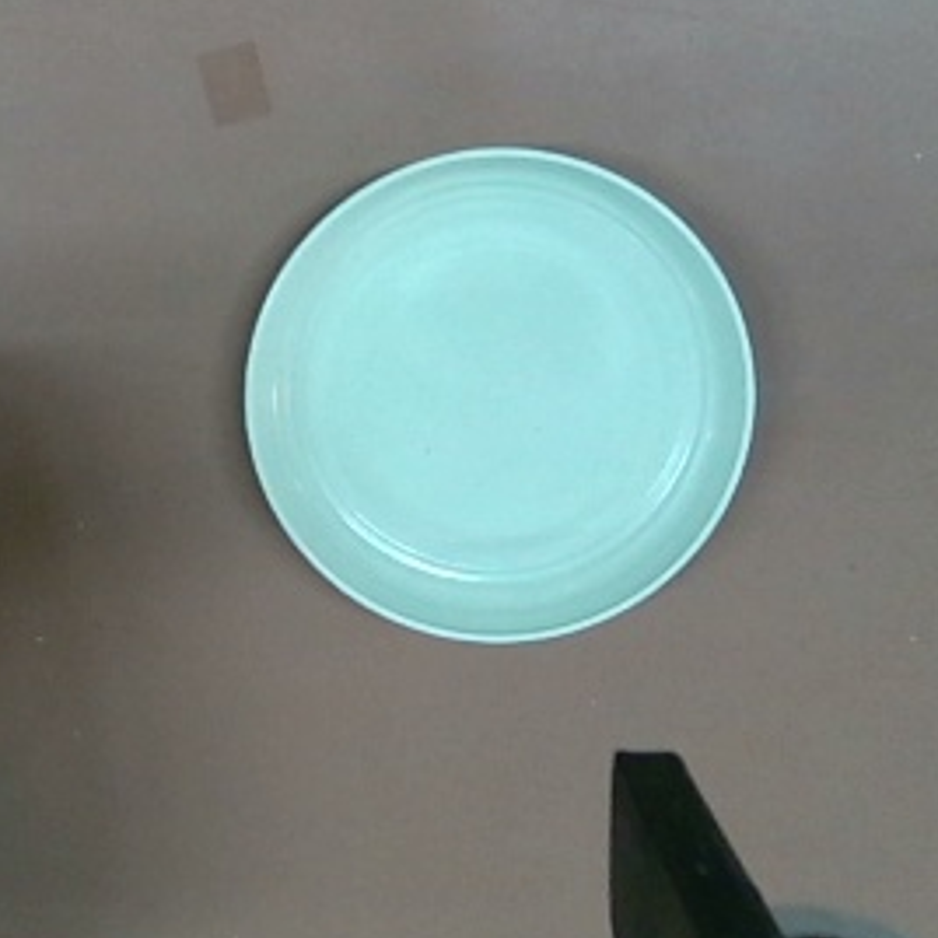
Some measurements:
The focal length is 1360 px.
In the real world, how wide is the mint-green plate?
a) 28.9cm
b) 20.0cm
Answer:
b
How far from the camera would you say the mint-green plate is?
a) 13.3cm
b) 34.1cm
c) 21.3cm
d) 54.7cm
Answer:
d
